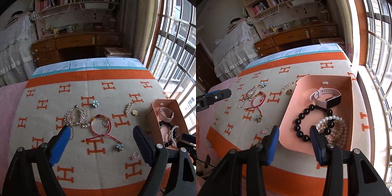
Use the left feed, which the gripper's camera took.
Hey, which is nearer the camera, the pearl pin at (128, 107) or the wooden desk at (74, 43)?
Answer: The pearl pin.
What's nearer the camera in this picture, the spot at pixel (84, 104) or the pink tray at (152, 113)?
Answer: The pink tray at (152, 113).
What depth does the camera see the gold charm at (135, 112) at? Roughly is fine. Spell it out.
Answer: Twenty-eight centimetres.
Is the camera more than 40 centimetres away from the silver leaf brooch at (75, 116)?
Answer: No.
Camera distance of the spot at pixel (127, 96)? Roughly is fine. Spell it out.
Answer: Thirty-two centimetres.
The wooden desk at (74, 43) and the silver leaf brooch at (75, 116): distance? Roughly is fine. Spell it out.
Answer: One hundred one centimetres.
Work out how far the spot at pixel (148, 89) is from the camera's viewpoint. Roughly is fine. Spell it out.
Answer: Thirty-five centimetres.
